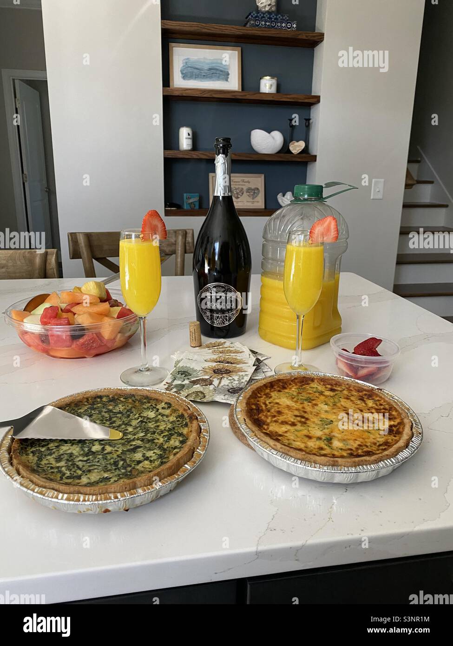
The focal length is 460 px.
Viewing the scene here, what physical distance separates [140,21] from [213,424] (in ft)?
10.1

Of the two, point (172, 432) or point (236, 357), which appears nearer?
point (172, 432)

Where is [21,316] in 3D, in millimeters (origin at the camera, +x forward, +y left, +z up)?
(993, 439, 13)

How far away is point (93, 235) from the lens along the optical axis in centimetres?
203

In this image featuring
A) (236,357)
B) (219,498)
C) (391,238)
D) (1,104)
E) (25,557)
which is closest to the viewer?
(25,557)

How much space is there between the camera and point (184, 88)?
309cm

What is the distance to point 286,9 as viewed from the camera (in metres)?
3.27

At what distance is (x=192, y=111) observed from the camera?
3.33m

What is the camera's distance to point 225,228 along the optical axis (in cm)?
112

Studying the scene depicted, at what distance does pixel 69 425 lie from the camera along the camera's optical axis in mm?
649

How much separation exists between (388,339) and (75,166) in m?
2.76

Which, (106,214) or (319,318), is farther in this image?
(106,214)

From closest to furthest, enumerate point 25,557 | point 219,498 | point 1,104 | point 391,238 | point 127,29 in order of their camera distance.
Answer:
point 25,557
point 219,498
point 127,29
point 391,238
point 1,104

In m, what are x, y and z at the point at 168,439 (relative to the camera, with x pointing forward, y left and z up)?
(0.64, 0.08, -0.16)

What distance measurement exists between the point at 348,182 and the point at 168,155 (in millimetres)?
1308

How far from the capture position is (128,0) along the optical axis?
2920 millimetres

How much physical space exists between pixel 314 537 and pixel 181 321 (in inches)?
32.1

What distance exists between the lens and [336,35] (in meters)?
3.17

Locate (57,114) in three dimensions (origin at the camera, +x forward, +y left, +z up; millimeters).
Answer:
(3029, 1103, 1362)

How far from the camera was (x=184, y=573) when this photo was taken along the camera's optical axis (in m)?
0.51

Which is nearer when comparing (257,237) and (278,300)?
(278,300)

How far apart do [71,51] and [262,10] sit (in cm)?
129

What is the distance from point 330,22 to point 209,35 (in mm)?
824
